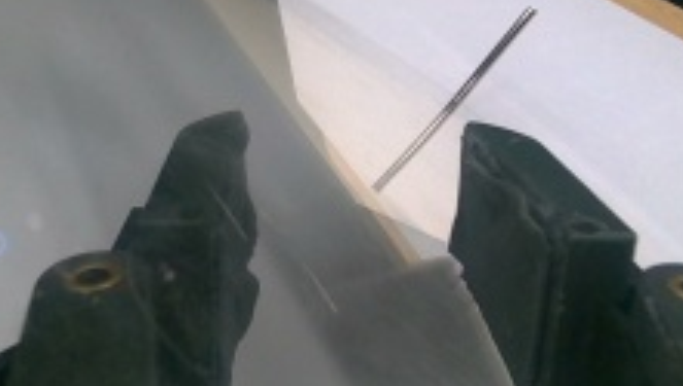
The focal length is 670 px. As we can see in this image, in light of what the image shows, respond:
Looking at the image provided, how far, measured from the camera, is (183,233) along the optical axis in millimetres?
73

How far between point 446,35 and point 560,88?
0.281ft

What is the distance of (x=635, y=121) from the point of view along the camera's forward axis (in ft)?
1.347

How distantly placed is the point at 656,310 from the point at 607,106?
1.253 ft

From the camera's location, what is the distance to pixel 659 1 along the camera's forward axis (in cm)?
61.2

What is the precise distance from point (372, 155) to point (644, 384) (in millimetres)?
280

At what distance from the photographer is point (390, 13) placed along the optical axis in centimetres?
48.0

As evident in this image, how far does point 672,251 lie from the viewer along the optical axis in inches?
12.83

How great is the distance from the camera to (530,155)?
0.095m

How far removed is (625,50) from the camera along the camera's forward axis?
48.4cm

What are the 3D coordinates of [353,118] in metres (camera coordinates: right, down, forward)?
(0.006, -0.041, 0.371)

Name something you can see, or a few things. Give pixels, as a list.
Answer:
- plate [69, 78]

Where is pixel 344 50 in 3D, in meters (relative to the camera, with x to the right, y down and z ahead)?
(0.001, -0.092, 0.428)

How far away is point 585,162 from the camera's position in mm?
372

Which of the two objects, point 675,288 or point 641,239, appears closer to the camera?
point 675,288

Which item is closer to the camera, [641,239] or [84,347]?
[84,347]

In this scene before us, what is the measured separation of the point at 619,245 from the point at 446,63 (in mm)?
374

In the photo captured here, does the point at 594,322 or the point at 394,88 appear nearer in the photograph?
the point at 594,322
